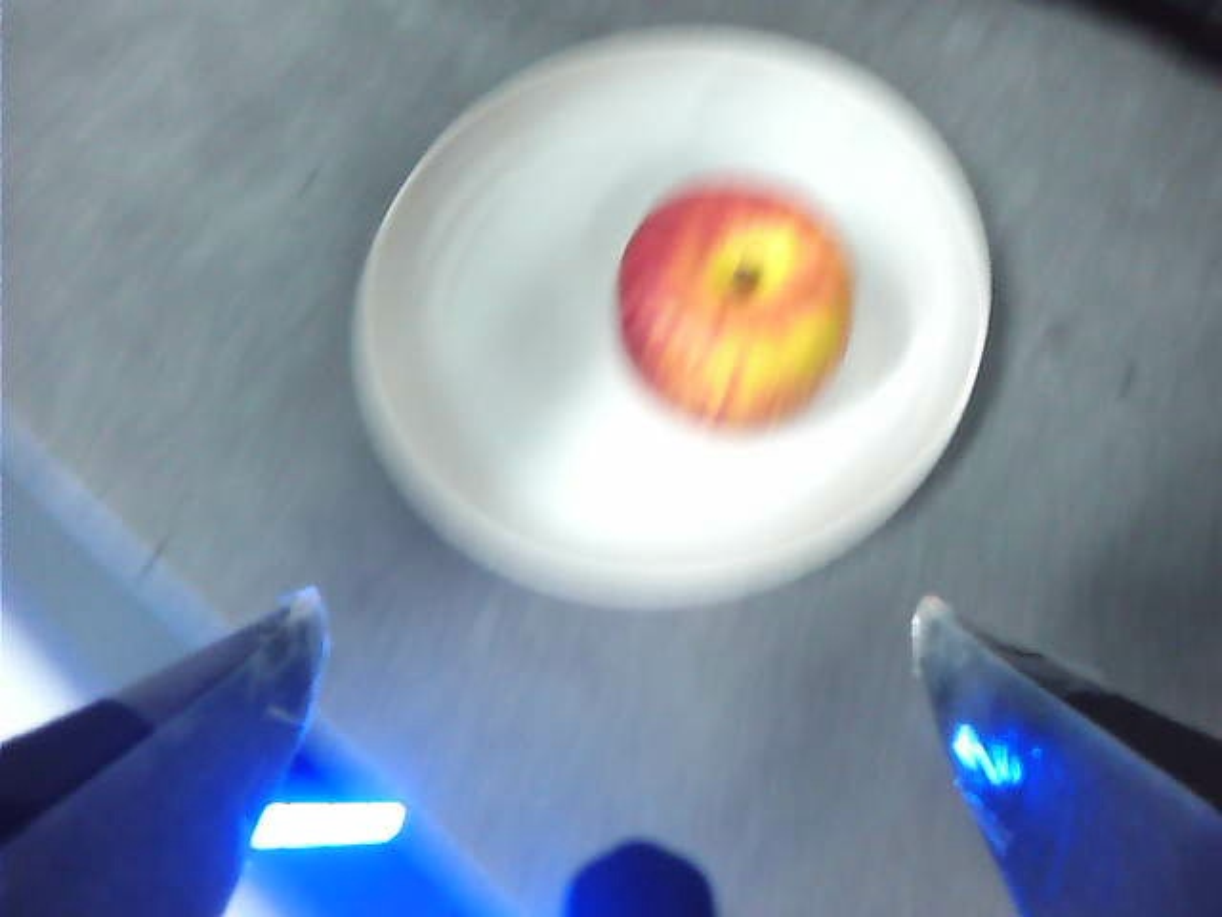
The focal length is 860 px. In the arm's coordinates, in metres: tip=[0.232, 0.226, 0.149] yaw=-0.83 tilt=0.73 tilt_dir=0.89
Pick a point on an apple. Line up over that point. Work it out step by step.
Apple: at (736, 277)
Spot straight below the gripper: (680, 694)
Error right in the picture: about 0.021 m
Error up in the picture: about 0.101 m
Picture right, in the arm's axes = (cos(yaw), sin(yaw)) = (cos(-0.83), sin(-0.83)) = (0.675, -0.738)
Picture up, in the arm's axes = (-sin(yaw), cos(yaw)) = (0.738, 0.675)
Move = error right * picture right + error up * picture up = 0.021 * (0.675, -0.738) + 0.101 * (0.738, 0.675) = (0.089, 0.053) m
New position = tip + move = (0.232, 0.226) + (0.089, 0.053) = (0.321, 0.279) m
Distance to move = sqrt(0.089^2 + 0.053^2) = 0.104 m
Lined up already (within 0.02 m)? 0.104 >= 0.02, so no
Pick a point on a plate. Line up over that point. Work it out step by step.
Plate: at (516, 421)
Spot straight below the gripper: (680, 694)
Error right in the picture: about -0.054 m
Error up in the picture: about 0.090 m
Picture right, in the arm's axes = (cos(yaw), sin(yaw)) = (cos(-0.83), sin(-0.83)) = (0.675, -0.738)
Picture up, in the arm's axes = (-sin(yaw), cos(yaw)) = (0.738, 0.675)
Move = error right * picture right + error up * picture up = -0.054 * (0.675, -0.738) + 0.090 * (0.738, 0.675) = (0.030, 0.101) m
New position = tip + move = (0.232, 0.226) + (0.030, 0.101) = (0.262, 0.327) m
Distance to move = sqrt(0.030^2 + 0.101^2) = 0.105 m
Lined up already (within 0.02 m)? 0.105 >= 0.02, so no
